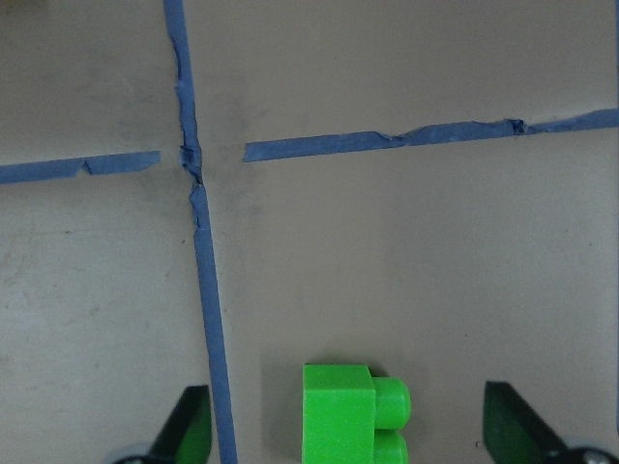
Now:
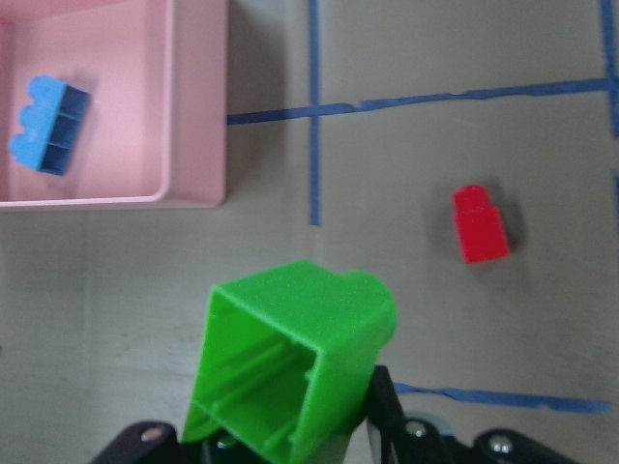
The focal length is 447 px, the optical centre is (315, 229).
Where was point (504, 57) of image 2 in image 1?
out of view
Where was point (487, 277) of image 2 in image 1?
out of view
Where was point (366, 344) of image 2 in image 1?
moved
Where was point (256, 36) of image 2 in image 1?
out of view
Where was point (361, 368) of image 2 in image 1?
moved
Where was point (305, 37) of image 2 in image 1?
out of view
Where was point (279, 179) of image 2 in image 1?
out of view
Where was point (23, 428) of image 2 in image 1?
out of view
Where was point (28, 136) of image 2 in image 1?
out of view
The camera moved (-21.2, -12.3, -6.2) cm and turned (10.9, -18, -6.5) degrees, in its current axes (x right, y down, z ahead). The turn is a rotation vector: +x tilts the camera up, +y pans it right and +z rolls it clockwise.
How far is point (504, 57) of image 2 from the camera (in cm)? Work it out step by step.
Match in image 1: out of view, so can't triangulate
Depth by eye ~ 35.8 cm
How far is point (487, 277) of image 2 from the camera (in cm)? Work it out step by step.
Match in image 1: out of view, so can't triangulate
Depth by eye ~ 35.1 cm
